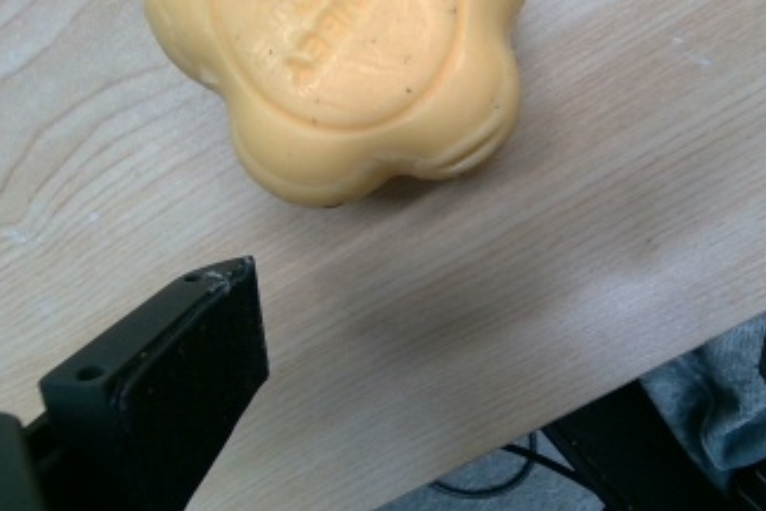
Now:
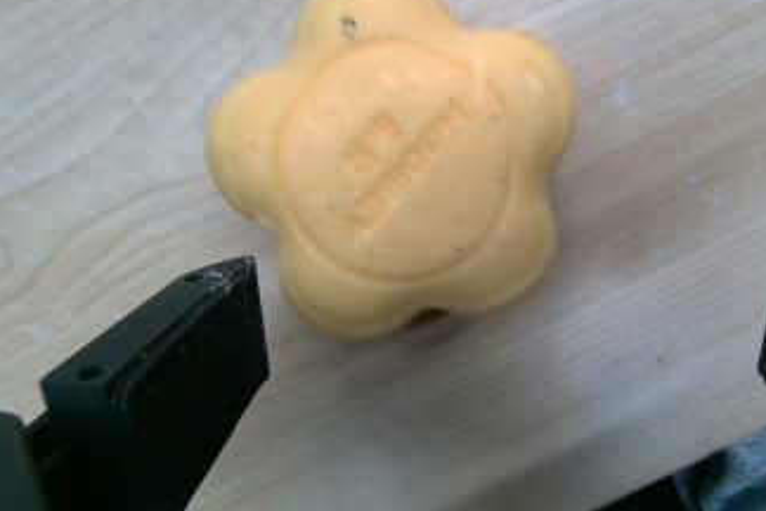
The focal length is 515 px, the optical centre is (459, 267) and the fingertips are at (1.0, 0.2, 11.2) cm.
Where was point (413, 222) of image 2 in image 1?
[359, 63]
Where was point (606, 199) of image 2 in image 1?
[584, 68]
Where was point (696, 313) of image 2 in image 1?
[686, 190]
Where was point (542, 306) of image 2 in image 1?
[522, 187]
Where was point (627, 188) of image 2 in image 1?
[606, 53]
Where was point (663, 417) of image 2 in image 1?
[655, 303]
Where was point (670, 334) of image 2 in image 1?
[659, 213]
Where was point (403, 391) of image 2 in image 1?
[380, 283]
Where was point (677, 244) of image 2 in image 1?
[663, 115]
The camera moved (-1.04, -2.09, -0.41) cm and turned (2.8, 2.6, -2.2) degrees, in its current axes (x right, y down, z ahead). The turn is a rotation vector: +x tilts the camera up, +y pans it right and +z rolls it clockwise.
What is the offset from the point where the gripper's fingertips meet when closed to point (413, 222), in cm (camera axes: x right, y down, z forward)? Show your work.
Match in image 1: (359, 63)
Lens distortion: small
Without the rotation = (359, 63) rotated by (-2.8, -2.6, 2.2) degrees = (344, 86)
Disparity in y = 86 - 222 = -136 px
Pixels from centre = 86 - 267 = -181 px
Depth = (focal length × move down - pixels from centre × move ahead) / disparity = (515 × (-2.09) - (-181) × (-0.41)) / (-136) = (-1076.35 - 74.21) / (-136) = -1150.56 / (-136) = 8.5 cm
Right of the camera = (x - centre x) × depth / focal length = (413 - 459) × 8.5 / 515 = -0.8 cm
Down from the camera = (y - centre y) × depth / focal length = (222 - 267) × 8.5 / 515 = -0.7 cm
From the fingertips = (right, down, depth) - fingertips = (-0.8, -0.7, 8.5) - (1.0, 0.2, 11.2) = (-1.8, -0.9, -2.7) cm
Between the fingers? maybe
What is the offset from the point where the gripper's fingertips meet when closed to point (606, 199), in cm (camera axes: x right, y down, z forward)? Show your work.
Match in image 1: (584, 68)
Lens distortion: small
Without the rotation = (584, 68) rotated by (-2.8, -2.6, 2.2) degrees = (564, 103)
Disparity in y = 103 - 199 = -96 px
Pixels from centre = 103 - 267 = -164 px
Depth = (focal length × move down - pixels from centre × move ahead) / disparity = (515 × (-2.09) - (-164) × (-0.41)) / (-96) = (-1076.35 - 67.24) / (-96) = -1143.59 / (-96) = 11.9 cm
Right of the camera = (x - centre x) × depth / focal length = (606 - 459) × 11.9 / 515 = 3.4 cm
Down from the camera = (y - centre y) × depth / focal length = (199 - 267) × 11.9 / 515 = -1.6 cm
From the fingertips = (right, down, depth) - fingertips = (3.4, -1.6, 11.9) - (1.0, 0.2, 11.2) = (2.4, -1.8, 0.7) cm
Between the fingers? maybe
